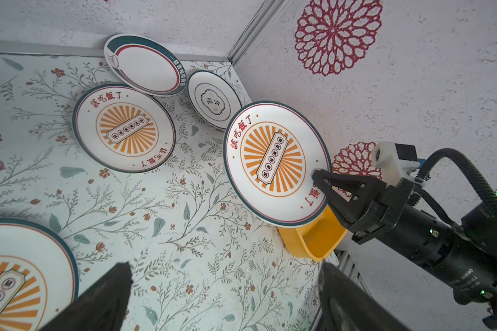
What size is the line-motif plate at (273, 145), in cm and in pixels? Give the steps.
True span ~ 17.7 cm
Opposite edges: (251, 104), (305, 223)
Apparent span = sqrt((305 - 251)**2 + (223 - 104)**2) = 131 px
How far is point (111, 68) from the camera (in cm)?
40.1
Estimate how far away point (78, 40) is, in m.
0.417
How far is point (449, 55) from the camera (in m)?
0.408
